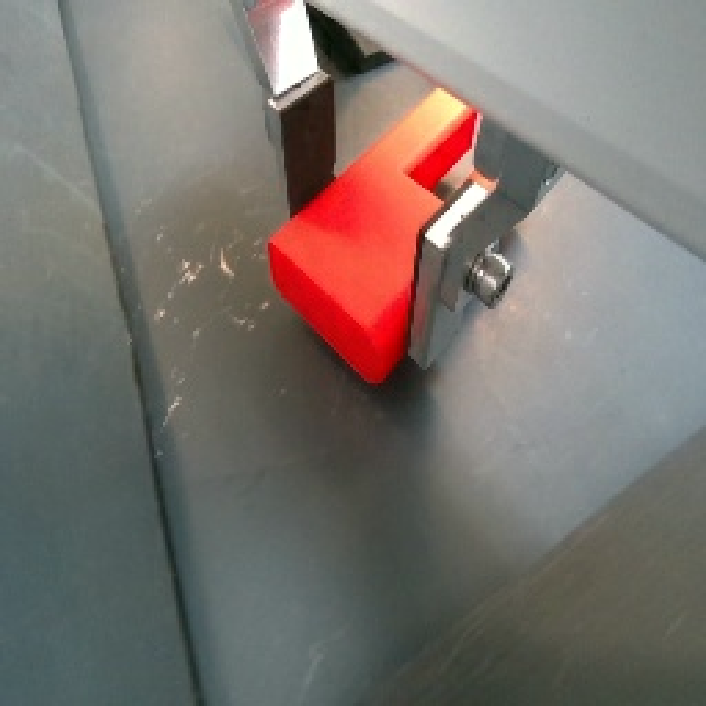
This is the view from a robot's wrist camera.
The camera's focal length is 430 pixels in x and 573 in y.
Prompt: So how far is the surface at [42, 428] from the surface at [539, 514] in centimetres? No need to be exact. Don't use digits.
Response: Fourteen centimetres

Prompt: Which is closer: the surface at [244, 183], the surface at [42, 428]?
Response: The surface at [42, 428]

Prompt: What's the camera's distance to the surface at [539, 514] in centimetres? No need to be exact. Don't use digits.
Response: Thirteen centimetres

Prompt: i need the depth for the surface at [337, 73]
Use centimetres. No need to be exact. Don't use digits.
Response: Twenty-four centimetres

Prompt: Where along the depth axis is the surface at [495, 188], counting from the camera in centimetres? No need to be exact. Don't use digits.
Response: Eleven centimetres

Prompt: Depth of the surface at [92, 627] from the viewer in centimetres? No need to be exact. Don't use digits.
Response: Nine centimetres

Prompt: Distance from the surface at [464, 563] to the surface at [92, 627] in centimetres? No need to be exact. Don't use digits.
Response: Nine centimetres

